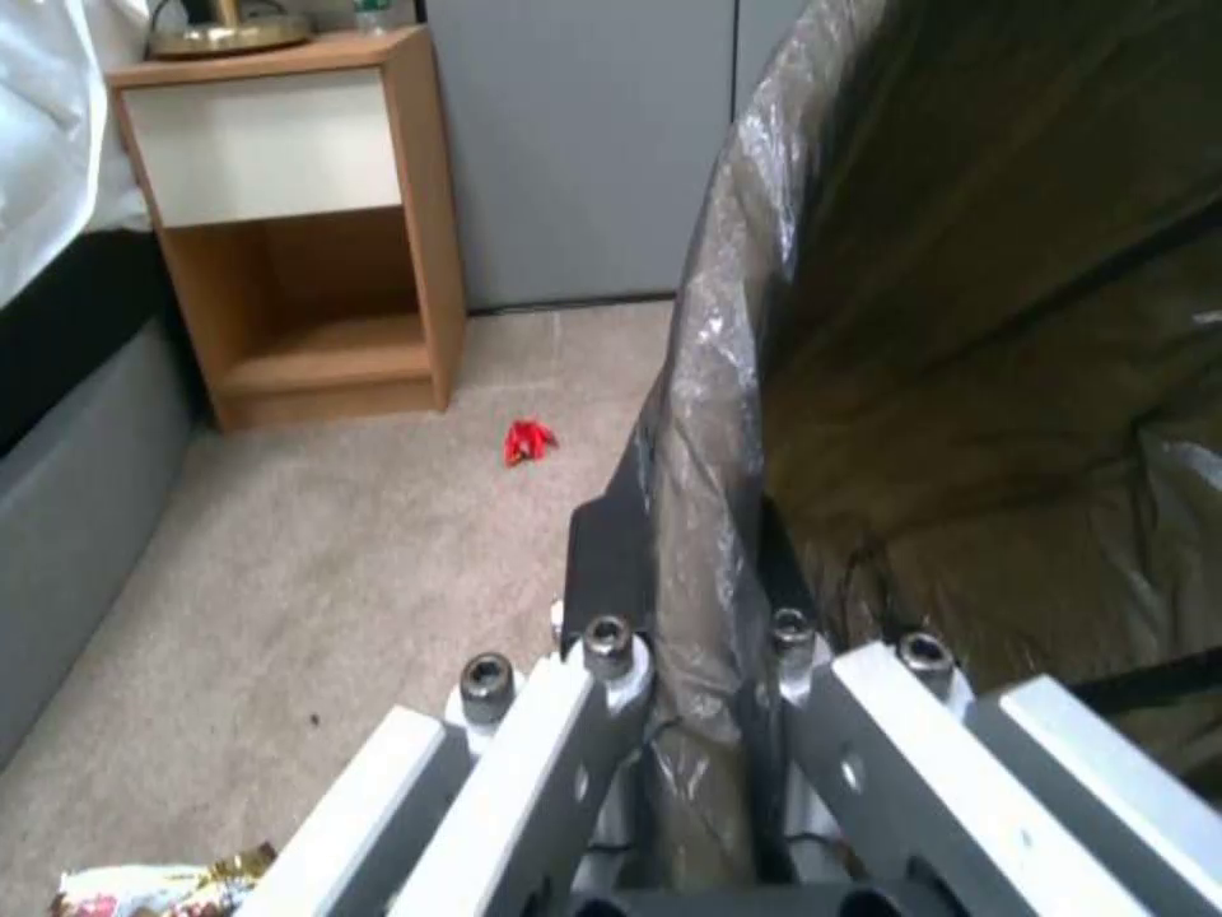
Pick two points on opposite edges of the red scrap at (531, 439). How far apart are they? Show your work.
Actual size ~ 8.1 cm
Edge pixels: (504, 446), (552, 434)
Size in the image = sqrt((552 - 504)**2 + (446 - 434)**2) = 49 px
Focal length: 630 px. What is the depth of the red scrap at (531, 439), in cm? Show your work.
Distance from the camera = focal length * actual size / size in the image = 630 * 8.1 / 49 = 104.1 cm
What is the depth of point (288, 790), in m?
0.63
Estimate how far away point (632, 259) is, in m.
1.39
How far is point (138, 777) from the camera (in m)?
0.65
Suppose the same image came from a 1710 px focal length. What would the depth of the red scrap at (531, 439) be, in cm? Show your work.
Distance from the camera = focal length * actual size / size in the image = 1710 * 8.1 / 49 = 282.7 cm
